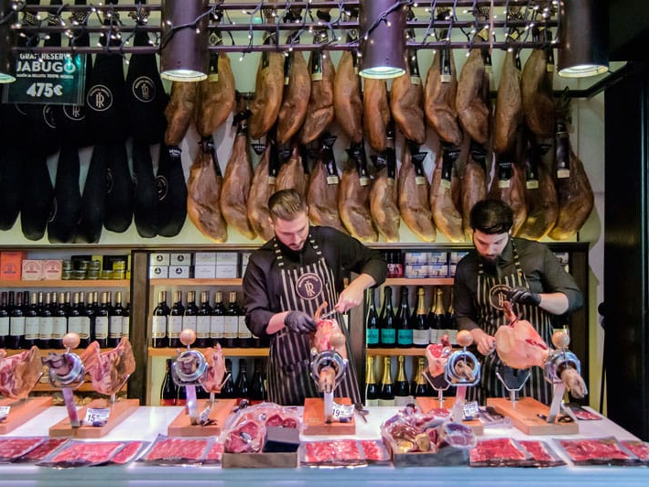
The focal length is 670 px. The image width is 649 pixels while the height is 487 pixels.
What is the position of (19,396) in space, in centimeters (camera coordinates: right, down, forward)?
(-114, 57, 251)

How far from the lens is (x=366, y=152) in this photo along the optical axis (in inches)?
166

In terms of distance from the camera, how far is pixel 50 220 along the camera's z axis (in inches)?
163

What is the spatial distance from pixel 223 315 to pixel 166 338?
376 mm

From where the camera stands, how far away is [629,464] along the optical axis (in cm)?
186

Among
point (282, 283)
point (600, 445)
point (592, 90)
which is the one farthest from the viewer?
point (592, 90)

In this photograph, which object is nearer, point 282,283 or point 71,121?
point 282,283

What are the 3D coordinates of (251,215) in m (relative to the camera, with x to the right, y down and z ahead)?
(-0.44, -0.17, 4.00)

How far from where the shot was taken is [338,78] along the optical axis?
396 centimetres

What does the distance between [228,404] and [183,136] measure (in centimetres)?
210

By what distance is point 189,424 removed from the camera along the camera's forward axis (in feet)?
7.32

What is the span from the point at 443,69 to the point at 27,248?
278 cm

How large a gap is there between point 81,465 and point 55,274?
99.3 inches

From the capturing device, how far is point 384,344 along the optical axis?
13.2ft

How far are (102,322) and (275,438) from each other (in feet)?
8.30

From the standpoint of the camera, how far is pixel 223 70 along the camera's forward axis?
4.04m

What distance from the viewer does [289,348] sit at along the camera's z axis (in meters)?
3.18

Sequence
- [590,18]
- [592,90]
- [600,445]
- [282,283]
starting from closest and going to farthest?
1. [600,445]
2. [590,18]
3. [282,283]
4. [592,90]

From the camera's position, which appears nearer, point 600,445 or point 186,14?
point 600,445

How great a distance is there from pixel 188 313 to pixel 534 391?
7.10 ft

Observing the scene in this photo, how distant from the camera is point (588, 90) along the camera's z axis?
13.4ft

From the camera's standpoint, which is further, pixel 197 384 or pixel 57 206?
pixel 57 206

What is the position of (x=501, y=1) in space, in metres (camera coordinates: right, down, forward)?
(0.74, -1.01, 2.77)
